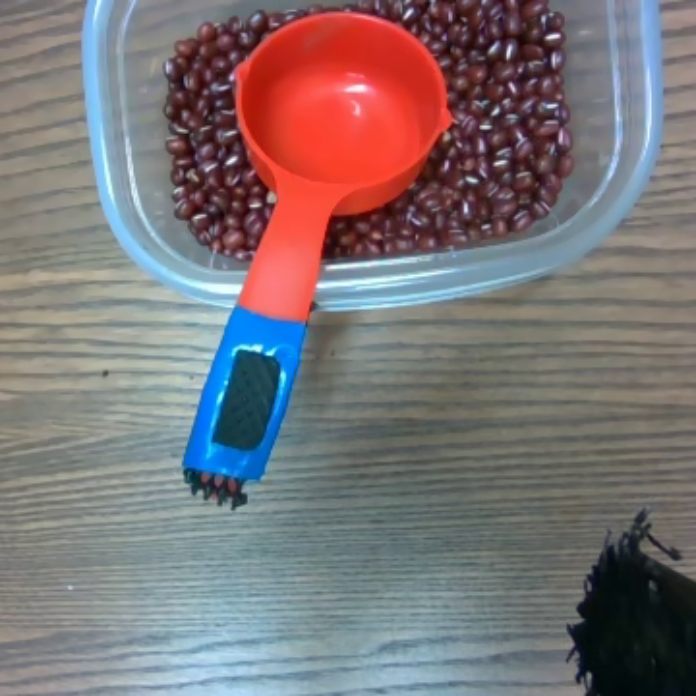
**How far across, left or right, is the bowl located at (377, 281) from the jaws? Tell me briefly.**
Roughly 25 millimetres right for the bowl.

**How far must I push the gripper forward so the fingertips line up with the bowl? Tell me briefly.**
About 99 millimetres along the axis.

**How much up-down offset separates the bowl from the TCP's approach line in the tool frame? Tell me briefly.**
13 millimetres up relative to the gripper axis.

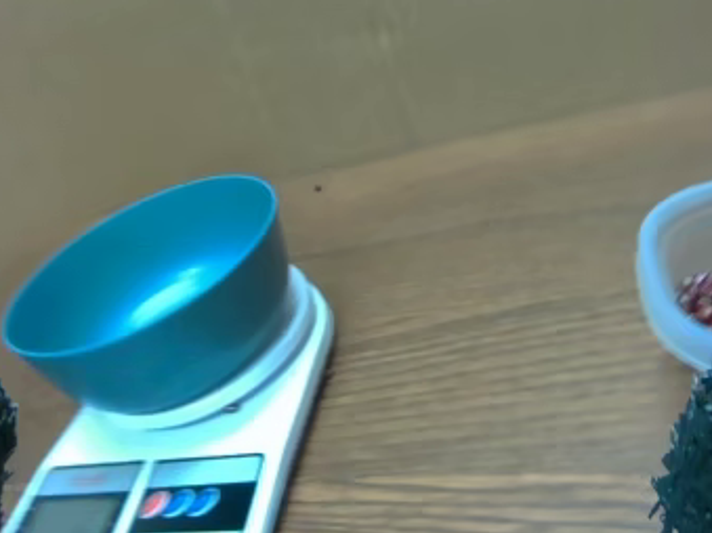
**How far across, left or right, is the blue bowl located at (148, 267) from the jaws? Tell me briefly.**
Roughly 139 millimetres left for the blue bowl.

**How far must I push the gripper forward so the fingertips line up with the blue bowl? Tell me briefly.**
About 321 millimetres along the axis.

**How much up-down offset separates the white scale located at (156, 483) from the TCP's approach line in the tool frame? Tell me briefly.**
213 millimetres down relative to the gripper axis.

